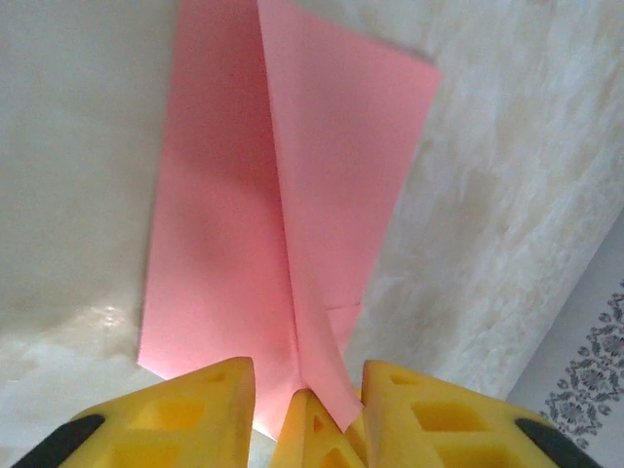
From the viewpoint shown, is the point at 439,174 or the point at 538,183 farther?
the point at 538,183

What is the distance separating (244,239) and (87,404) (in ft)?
0.204

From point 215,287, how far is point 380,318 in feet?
0.345

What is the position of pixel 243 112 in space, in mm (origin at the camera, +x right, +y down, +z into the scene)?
(-16, -32, 97)

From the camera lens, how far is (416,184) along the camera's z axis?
164 millimetres

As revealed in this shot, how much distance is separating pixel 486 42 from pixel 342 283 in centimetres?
11.3

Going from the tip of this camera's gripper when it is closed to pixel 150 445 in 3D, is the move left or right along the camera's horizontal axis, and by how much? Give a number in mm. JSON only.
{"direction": "left", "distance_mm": 25}

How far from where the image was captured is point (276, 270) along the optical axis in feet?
0.426

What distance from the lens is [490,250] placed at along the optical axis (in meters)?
0.256

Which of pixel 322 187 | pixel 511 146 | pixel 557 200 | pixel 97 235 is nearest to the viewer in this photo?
pixel 97 235

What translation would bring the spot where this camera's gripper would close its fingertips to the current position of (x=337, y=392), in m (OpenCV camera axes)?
(0.012, 0.025, 0.053)

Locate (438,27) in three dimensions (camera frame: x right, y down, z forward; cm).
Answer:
(4.6, -7.2, 13.1)

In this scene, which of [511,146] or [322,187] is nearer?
[322,187]

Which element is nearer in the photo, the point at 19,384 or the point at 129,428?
the point at 129,428

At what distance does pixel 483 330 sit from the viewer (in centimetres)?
32.6

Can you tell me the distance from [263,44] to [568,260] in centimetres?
46.7

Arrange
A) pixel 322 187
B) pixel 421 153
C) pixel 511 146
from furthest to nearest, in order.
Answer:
pixel 511 146 > pixel 421 153 > pixel 322 187

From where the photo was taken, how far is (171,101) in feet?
0.279

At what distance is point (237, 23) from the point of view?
8.7 cm

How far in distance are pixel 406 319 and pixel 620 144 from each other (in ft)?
1.039

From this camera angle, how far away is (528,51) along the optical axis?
0.581 feet

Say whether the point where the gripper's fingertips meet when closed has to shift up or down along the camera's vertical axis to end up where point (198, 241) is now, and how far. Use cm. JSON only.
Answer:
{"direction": "up", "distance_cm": 3.3}

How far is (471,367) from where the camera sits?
1.157 ft

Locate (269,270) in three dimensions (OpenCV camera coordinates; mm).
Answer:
(-12, 11, 128)

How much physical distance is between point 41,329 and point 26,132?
4.5 centimetres

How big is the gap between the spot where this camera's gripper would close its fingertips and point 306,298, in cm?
4.6

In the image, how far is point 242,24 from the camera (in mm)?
88
